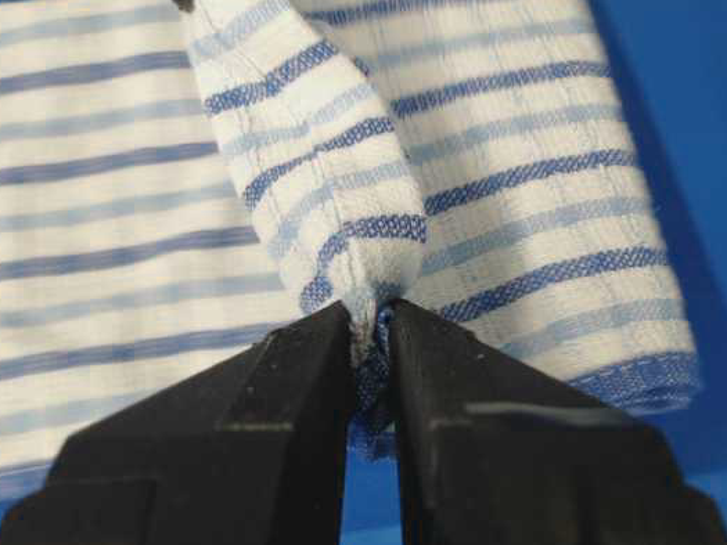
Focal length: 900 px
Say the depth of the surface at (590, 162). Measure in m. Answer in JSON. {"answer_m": 0.229}
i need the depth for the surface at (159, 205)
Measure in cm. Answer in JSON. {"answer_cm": 22.8}
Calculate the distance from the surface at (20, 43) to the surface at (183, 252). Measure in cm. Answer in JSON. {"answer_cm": 8.0}
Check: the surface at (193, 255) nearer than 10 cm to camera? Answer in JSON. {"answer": false}
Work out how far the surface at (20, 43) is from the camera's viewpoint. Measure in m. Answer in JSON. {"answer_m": 0.249}
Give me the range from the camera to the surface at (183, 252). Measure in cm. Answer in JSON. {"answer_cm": 22.3}
